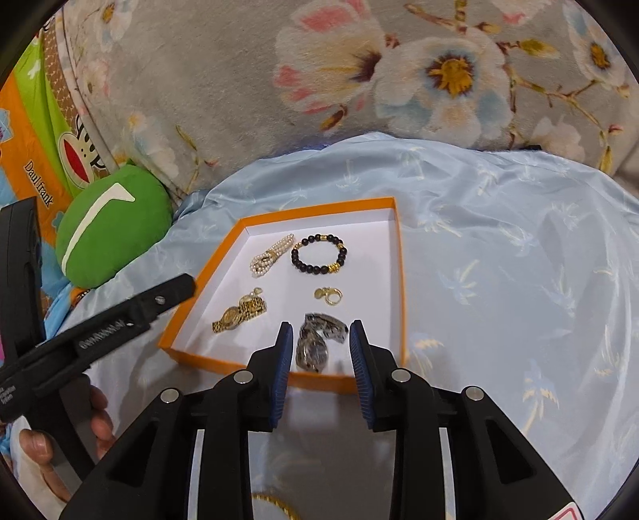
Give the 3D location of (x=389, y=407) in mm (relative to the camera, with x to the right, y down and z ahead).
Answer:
(21, 43, 66)

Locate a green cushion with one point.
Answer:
(108, 228)

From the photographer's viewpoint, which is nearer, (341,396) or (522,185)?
(341,396)

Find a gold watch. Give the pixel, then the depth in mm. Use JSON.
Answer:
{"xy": [239, 312], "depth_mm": 223}

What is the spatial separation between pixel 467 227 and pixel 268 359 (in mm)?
245

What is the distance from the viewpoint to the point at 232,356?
0.199m

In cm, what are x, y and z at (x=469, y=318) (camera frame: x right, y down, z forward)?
(11.4, 3.8, 16.5)

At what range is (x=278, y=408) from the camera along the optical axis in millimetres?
71

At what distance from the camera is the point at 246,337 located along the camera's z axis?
0.691ft

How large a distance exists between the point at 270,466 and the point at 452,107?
1.471 ft

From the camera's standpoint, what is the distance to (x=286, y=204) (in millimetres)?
341

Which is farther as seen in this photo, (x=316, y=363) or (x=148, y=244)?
(x=148, y=244)

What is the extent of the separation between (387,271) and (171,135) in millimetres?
483

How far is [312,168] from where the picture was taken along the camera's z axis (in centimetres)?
32.5

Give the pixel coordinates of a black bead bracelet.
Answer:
[320,253]

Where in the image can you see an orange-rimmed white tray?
(397,280)

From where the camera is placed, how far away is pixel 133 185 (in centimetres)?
43.8

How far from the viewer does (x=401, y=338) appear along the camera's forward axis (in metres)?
0.151

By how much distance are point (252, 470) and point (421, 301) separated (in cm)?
18.1

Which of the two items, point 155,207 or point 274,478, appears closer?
point 274,478

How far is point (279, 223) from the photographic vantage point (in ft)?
1.035

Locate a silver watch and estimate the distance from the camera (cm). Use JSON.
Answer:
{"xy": [318, 340], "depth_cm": 17.9}
